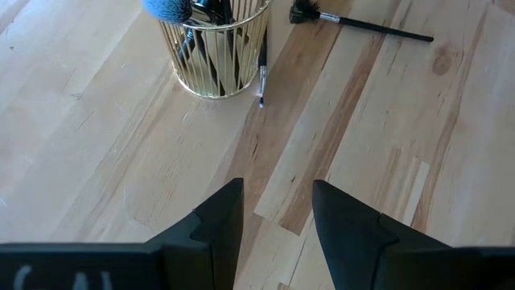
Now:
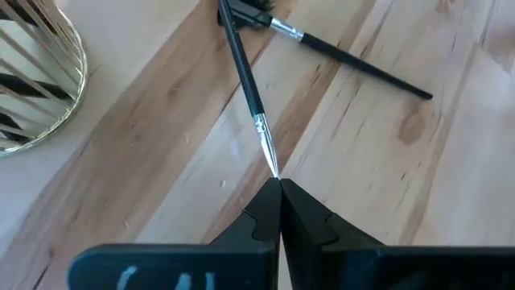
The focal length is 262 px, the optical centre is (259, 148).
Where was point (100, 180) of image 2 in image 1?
[271, 104]
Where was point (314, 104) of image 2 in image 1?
[373, 58]
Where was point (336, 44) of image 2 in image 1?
[382, 23]
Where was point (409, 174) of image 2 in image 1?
[443, 93]
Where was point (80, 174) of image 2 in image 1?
[263, 102]
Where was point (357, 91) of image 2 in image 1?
[400, 47]
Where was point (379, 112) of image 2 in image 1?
[416, 57]
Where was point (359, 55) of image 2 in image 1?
[398, 26]
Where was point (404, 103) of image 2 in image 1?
[434, 50]
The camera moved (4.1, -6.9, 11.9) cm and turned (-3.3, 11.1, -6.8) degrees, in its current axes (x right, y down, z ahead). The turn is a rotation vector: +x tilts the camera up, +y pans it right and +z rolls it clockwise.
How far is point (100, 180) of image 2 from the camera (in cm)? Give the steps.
Same point in image 1: (271, 104)
Lens distortion: small
With the camera's turn undone = (271, 104) rotated by (3.3, -11.1, 6.8) degrees = (226, 87)
Parallax in x = 226 - 100 = 126 px
Pixels from centre = 226 - 259 = -33 px
Depth = (focal length * move right - pixels from centre * move ahead) / parallax = (262 * 4.1 - (-33) * 11.9) / 126 = (1074.2 - (-392.7)) / 126 = 1466.9 / 126 = 11.6 cm
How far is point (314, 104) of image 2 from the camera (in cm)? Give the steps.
Same point in image 1: (373, 58)
Lens distortion: small
With the camera's turn undone = (373, 58) rotated by (3.3, -11.1, 6.8) degrees = (328, 58)
Parallax in y = 58 - 104 = -46 px
Pixels from centre = 58 - 148 = -90 px
Depth = (focal length * move down - pixels from centre * move ahead) / parallax = (262 * (-6.9) - (-90) * 11.9) / (-46) = (-1807.8 - (-1071)) / (-46) = -736.8 / (-46) = 16.0 cm
